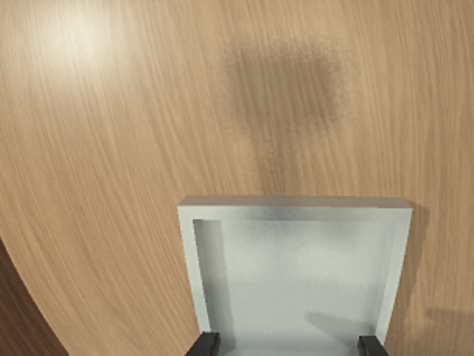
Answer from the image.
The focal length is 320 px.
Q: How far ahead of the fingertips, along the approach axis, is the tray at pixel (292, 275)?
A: 49 mm.
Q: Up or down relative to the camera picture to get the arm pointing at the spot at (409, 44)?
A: Up.
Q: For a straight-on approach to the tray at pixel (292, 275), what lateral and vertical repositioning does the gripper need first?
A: 1 mm right, 6 mm up.
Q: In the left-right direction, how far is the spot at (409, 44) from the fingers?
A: 58 mm right.
